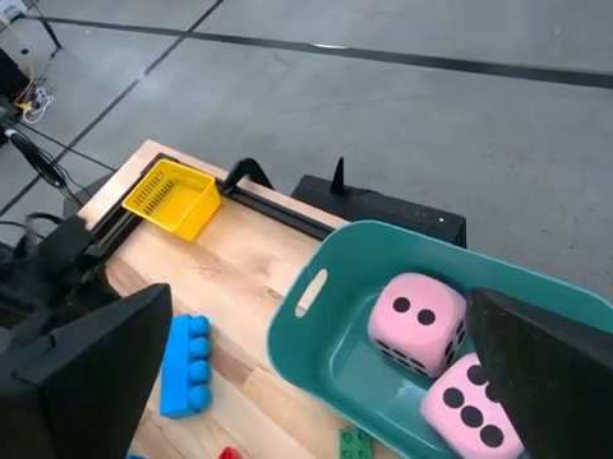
Is point 201,388 nearer to the point the photo was taken from than point 462,264? Answer yes or no. -> no
Can you tell how far point 7,46 is from the camera (centimetres)? -> 410.3 centimeters
What distance is there between point 201,388 and point 478,346 (centimetres)? -> 46.9 centimeters
What is the depth value of point 603,278 (centimetres)? -> 130.2 centimeters
Point 308,415 is how far from the camera (centimetres)? -> 47.1 centimeters
Find the distance between point 478,346 and the camera. Measure in centimetres. -> 10.5 centimeters
Quick one: depth of point 63,86 (centimetres)? -> 339.3 centimeters
